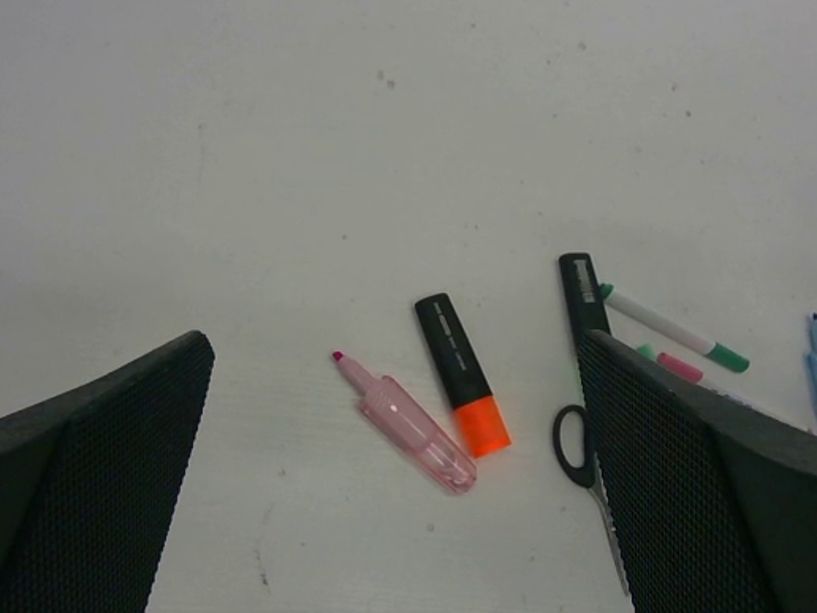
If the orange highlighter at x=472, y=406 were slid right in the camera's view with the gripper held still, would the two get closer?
no
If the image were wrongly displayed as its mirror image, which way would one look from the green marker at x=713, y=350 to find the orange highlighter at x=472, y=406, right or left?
right
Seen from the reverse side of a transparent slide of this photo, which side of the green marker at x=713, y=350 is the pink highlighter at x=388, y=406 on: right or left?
right
